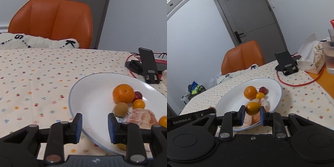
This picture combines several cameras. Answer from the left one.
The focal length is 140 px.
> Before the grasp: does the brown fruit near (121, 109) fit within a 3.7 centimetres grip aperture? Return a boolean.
True
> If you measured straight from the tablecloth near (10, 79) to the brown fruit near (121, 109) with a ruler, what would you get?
24.4 centimetres.
